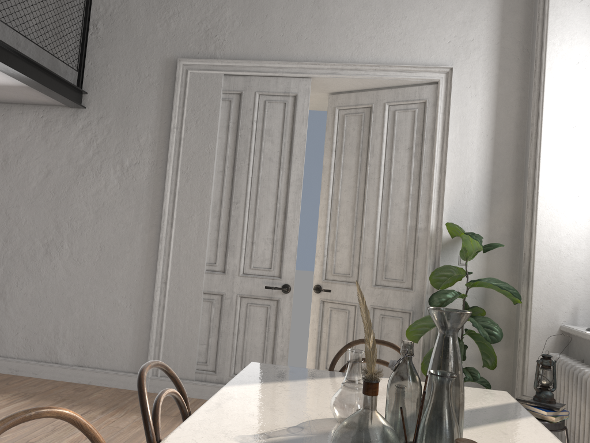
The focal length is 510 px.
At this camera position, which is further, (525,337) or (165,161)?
(165,161)

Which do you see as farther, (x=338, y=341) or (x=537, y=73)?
(x=338, y=341)

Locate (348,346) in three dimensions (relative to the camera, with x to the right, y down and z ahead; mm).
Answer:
(249, 559, 2360)

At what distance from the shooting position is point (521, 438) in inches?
61.0

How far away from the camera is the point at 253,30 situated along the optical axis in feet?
14.8

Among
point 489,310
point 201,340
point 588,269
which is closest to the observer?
point 588,269

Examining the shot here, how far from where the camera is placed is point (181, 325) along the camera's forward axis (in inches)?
174

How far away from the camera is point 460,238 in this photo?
13.6 ft

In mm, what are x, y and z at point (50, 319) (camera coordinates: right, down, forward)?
(-2190, 842, 4586)

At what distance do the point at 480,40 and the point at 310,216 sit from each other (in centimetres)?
4177

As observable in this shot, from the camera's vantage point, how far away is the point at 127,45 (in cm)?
467

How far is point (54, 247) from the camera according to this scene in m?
4.63

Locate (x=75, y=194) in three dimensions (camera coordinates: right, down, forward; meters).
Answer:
(-1.99, -0.28, 4.64)

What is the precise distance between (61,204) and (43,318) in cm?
103

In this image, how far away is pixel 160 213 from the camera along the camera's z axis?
4513 mm

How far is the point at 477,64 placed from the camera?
4226mm

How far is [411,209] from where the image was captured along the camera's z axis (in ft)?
14.1

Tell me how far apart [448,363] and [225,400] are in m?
0.75

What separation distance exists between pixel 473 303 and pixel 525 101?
1.69 meters

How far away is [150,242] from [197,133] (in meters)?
1.05

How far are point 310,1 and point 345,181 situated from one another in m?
1.60

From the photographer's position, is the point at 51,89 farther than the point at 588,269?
Yes

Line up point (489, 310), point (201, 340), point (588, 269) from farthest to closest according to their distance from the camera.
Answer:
point (201, 340) → point (489, 310) → point (588, 269)
